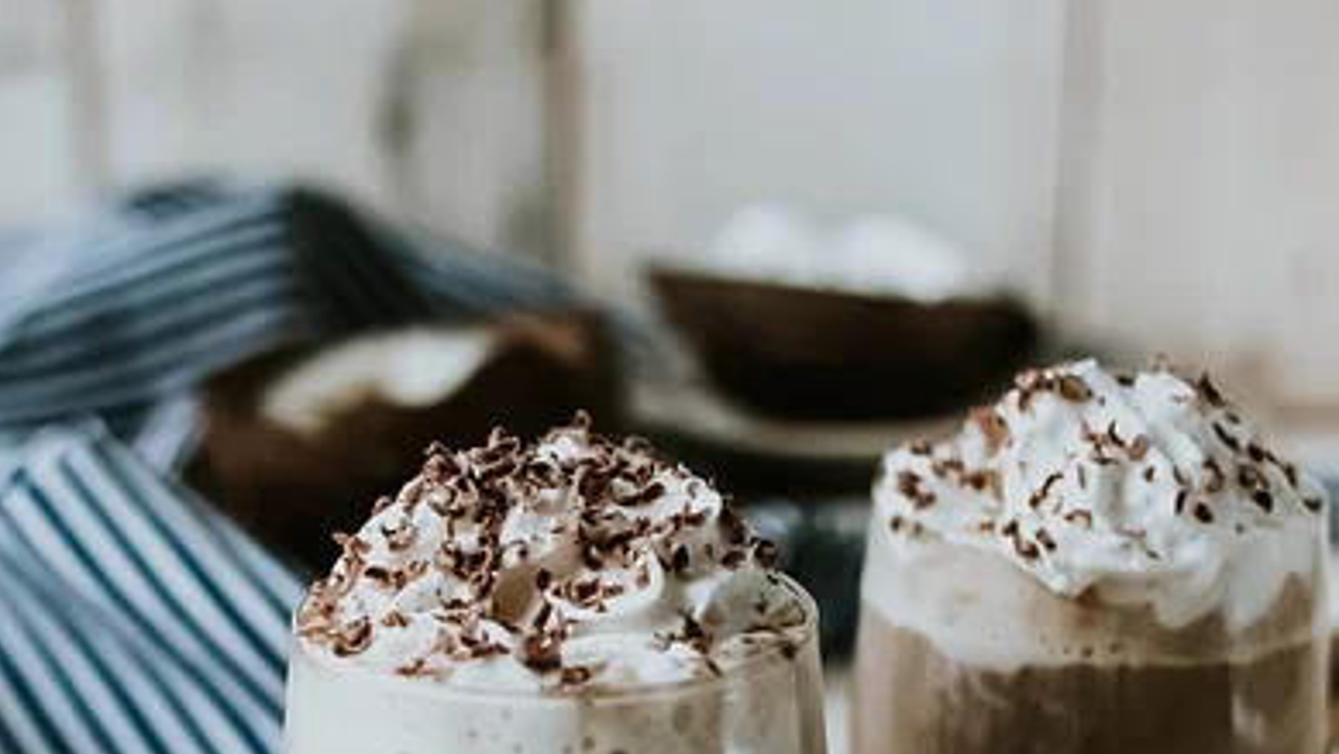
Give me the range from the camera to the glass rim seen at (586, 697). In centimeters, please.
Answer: The glass rim seen at (586, 697) sits about 62.3 cm away.
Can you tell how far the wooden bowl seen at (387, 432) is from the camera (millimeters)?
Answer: Depth: 939 mm.
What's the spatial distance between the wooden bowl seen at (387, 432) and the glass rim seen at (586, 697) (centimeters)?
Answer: My estimate is 32.6 cm.
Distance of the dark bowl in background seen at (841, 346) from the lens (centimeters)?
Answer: The depth is 109.0 cm.
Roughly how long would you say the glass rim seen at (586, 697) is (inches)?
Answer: About 3.3 in.
